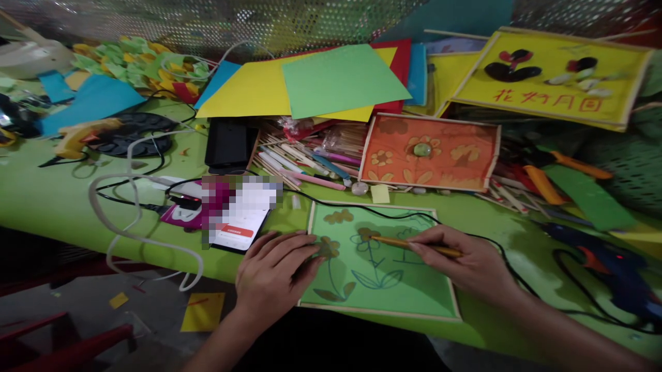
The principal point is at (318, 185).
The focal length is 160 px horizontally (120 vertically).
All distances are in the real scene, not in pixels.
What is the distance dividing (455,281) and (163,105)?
70.7cm

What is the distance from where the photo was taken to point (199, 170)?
0.31m

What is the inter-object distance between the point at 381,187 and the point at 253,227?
0.731 feet

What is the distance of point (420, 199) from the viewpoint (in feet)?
0.93

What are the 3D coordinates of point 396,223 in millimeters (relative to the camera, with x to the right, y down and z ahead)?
(124, 79, 259)

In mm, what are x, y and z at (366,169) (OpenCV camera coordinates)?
(84, -39, 285)

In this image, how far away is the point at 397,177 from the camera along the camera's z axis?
0.928ft

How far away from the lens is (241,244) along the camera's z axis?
0.778 feet

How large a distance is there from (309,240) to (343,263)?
0.07 m

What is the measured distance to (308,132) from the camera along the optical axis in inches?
12.21

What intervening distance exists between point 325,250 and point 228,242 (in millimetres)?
143

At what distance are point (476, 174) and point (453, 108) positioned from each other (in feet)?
0.53

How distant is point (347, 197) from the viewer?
0.920 ft

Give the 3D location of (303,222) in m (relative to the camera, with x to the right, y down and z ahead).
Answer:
(-0.023, 0.077, 0.262)

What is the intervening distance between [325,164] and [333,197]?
82 mm

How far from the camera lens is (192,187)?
212 mm

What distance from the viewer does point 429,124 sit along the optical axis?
0.26 metres

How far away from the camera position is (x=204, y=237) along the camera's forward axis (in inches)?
8.99
